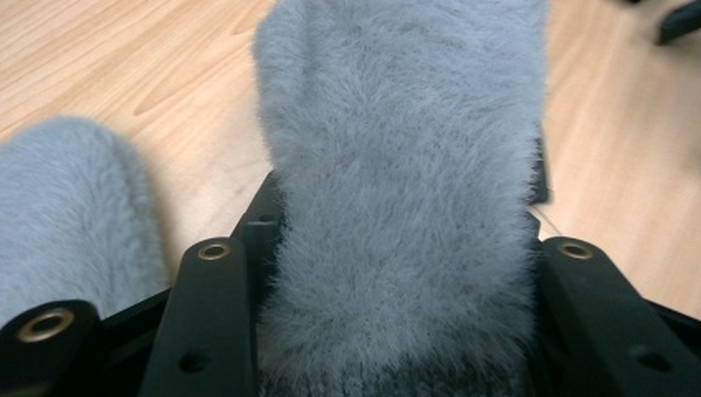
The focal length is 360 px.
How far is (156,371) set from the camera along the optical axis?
0.048 meters

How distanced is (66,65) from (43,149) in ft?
0.278

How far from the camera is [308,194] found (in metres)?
0.082

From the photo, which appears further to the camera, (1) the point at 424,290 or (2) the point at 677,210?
(2) the point at 677,210

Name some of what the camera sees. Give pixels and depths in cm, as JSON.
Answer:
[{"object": "fluffy grey fabric", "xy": [397, 205], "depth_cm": 7.9}]

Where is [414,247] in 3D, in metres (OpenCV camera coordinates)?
(0.014, 0.011, 0.076)

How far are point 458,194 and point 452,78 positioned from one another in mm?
29

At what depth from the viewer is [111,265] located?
0.444 feet

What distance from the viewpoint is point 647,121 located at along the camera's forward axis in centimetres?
22.6

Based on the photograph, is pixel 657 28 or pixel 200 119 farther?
pixel 657 28

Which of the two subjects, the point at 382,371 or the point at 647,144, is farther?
the point at 647,144

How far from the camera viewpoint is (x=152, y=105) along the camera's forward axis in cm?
19.9

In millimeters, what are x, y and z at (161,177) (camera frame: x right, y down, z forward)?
(-97, -10, 184)

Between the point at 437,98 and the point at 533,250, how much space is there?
0.040 m

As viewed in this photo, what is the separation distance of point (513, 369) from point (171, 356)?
0.199ft

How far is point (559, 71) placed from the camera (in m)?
0.236

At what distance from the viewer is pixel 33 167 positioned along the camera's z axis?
5.78 inches

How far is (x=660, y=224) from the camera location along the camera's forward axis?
19.8cm
